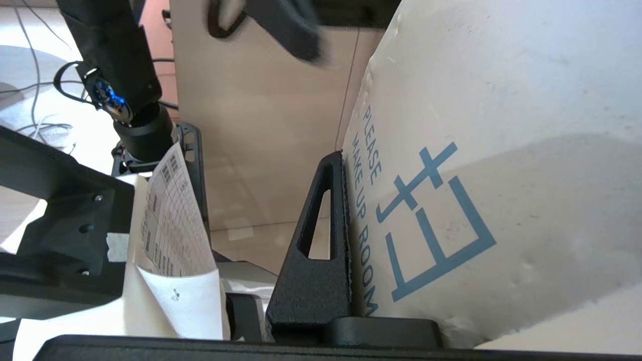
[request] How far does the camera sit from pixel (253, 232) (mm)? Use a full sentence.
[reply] From where the picture was taken, pixel (253, 232) is about 1099 mm away.
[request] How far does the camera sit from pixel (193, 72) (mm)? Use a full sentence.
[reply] The image puts pixel (193, 72) at a depth of 665 mm.
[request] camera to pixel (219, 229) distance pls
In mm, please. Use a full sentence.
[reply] Pixel (219, 229) has a depth from the camera of 1079 mm.
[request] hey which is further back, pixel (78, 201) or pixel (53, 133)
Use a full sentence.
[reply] Between pixel (53, 133) and pixel (78, 201), the one that lies farther from the camera is pixel (53, 133).
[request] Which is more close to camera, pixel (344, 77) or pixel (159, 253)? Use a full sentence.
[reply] Of the two, pixel (344, 77) and pixel (159, 253), the one nearest the camera is pixel (159, 253).
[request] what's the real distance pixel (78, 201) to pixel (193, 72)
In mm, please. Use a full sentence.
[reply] The Euclidean distance from pixel (78, 201) to pixel (193, 72) measures 501 mm.
